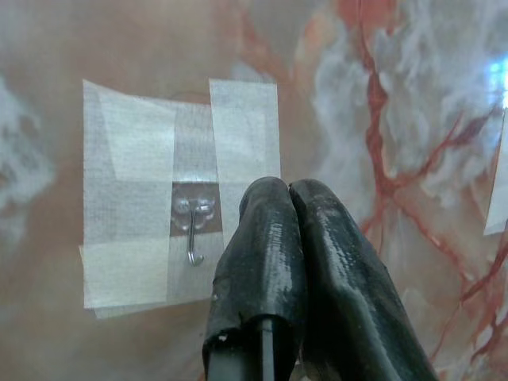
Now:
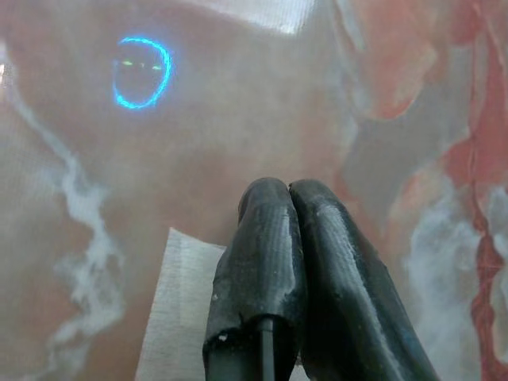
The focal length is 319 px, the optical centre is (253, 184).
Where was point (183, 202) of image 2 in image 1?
[91, 52]
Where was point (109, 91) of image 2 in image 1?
out of view
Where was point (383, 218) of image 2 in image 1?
[290, 62]
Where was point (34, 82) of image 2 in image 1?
out of view
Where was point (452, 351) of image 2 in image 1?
[355, 174]
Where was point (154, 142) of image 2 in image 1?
out of view
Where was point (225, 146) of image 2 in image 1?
out of view
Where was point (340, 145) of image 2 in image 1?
out of view
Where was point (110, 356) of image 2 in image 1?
[52, 216]
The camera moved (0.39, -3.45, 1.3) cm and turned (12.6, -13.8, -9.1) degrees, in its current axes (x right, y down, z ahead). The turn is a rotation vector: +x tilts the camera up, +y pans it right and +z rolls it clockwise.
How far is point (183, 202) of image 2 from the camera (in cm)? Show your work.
Same point in image 1: (91, 52)
Lens distortion: small
With the camera's turn undone = (91, 52) rotated by (-12.6, 13.8, 9.1) degrees = (200, 121)
Parallax in y = 121 - 202 = -81 px
Pixels from centre = 121 - 184 = -63 px
Depth = (focal length · move down - pixels from centre · move ahead) / parallax = (319 · (-3.45) - (-63) · 1.3) / (-81) = (-1100.55 - (-81.9)) / (-81) = -1018.65 / (-81) = 12.6 cm
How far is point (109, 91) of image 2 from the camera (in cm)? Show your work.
Same point in image 1: out of view, so can't triangulate
Estimated depth ≈ 11.7 cm
